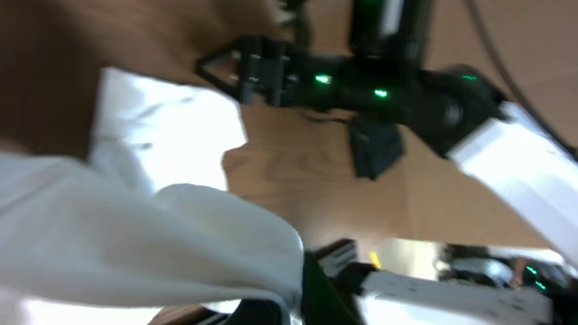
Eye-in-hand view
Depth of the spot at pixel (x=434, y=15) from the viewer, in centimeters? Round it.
81 centimeters

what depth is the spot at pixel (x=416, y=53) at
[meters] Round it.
0.25 meters

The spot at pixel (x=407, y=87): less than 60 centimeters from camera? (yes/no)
Yes

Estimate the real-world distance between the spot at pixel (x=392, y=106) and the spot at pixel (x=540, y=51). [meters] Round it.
0.65 meters

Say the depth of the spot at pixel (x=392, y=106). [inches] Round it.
11 inches

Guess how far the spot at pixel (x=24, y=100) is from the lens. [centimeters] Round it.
29 centimeters

